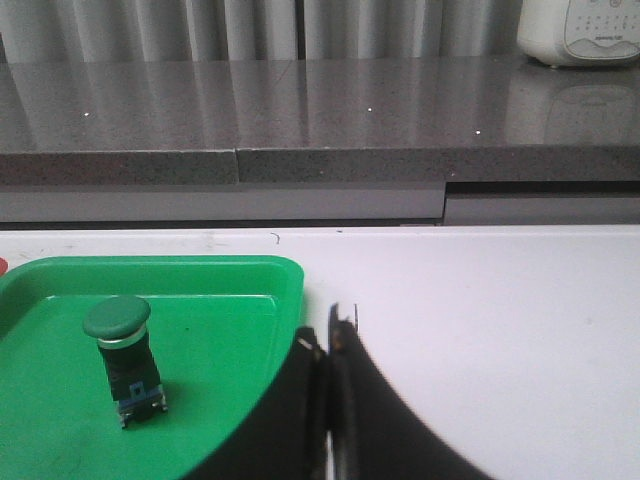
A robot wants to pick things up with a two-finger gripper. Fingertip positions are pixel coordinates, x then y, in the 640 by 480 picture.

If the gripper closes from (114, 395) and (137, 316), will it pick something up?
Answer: Yes

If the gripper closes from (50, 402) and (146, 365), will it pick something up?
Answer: No

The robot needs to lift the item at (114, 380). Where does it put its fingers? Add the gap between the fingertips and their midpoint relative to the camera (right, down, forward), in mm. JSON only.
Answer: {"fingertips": [[72, 368], [174, 336]], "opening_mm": 60, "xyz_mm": [-119, 77, 309]}

